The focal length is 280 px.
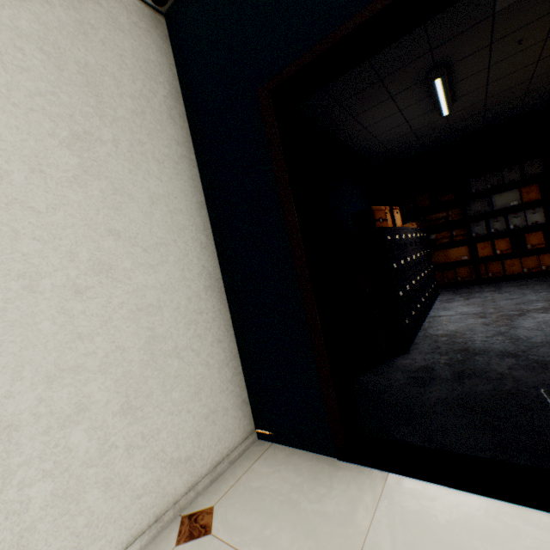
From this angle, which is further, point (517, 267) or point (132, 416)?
point (517, 267)

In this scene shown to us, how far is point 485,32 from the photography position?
8.77ft

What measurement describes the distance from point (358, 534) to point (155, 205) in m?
1.85

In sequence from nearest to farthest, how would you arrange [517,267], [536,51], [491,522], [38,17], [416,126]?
[491,522] < [38,17] < [536,51] < [416,126] < [517,267]

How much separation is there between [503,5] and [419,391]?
3353 millimetres

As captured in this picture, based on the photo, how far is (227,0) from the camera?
1.60 m

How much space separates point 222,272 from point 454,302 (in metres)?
4.20

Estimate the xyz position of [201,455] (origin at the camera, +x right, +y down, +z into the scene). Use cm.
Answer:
(-42, 103, 158)

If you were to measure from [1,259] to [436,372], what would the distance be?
2841 millimetres

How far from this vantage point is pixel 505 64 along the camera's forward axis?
330 centimetres

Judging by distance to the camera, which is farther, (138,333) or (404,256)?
(404,256)

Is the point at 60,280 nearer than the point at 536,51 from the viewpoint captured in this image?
Yes

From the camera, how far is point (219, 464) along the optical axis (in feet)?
5.40

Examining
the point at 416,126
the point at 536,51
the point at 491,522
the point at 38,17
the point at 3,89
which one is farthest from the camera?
the point at 416,126

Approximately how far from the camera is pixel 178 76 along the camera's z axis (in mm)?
1916

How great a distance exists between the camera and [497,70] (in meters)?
3.39

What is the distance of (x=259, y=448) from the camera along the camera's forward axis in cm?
181

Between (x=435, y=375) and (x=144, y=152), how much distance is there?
2662 mm

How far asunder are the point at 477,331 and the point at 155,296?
3292 mm

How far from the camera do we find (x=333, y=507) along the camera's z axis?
4.13 feet

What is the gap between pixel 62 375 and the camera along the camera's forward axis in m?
1.14

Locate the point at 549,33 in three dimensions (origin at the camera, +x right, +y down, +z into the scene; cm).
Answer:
(289, -255, 289)

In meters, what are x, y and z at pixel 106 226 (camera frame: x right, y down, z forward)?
(-0.84, -0.24, 1.37)
